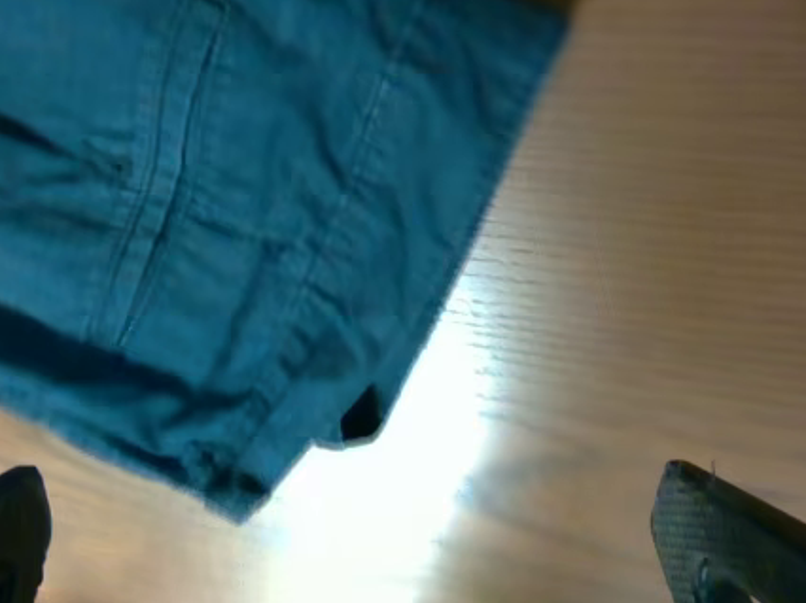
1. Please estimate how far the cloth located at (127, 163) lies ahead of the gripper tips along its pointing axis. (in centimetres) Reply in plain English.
Only counting the approach direction, the cloth located at (127, 163) is forward of the fingertip plane by 15.2 cm.
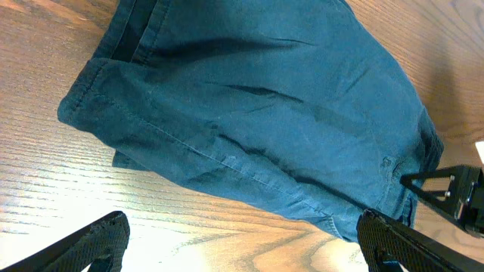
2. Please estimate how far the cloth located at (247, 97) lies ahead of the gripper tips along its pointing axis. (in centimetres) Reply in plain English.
Only counting the approach direction, the cloth located at (247, 97) is forward of the fingertip plane by 18.9 cm.
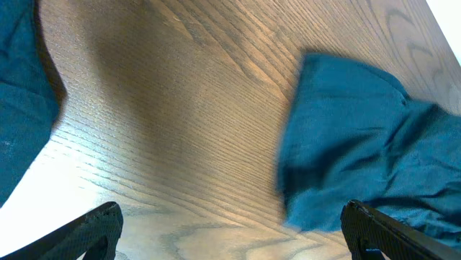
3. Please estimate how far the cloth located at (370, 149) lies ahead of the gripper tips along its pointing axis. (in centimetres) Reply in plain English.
Only counting the approach direction, the cloth located at (370, 149) is forward of the fingertip plane by 29.0 cm.
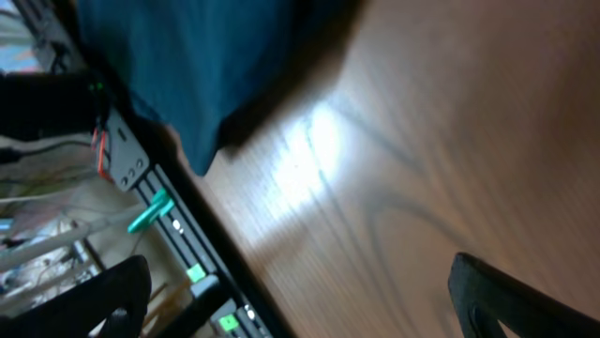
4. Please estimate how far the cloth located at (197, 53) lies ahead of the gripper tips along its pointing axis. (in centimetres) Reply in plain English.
Only counting the approach direction, the cloth located at (197, 53) is forward of the fingertip plane by 12.5 cm.
